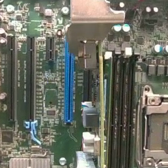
Question: the depth at the spot at pixel (126,70) (centimetres)? Reply in plain English.
Answer: 29 centimetres, roughly.

Question: how far between the spot at pixel (126,70) and the spot at pixel (60,56)
In centimetres, please. Reply in plain English.
Answer: Around 7 centimetres.

Question: How far is it from the spot at pixel (66,60) over to the spot at pixel (66,107) (centimetres)? Reply in plain English.
Answer: Around 5 centimetres, point to point.

Question: How far is the spot at pixel (56,125) from me, looking through this camera (centimetres)? Reply in plain English.
Answer: It's about 28 centimetres away.

Question: The spot at pixel (44,149): less than 10 centimetres from camera?
Answer: no

Question: Give the 3D distance separating the spot at pixel (114,33) and the spot at pixel (44,149). In centimetres, please. Reply in plain English.
Answer: 15 centimetres or so.

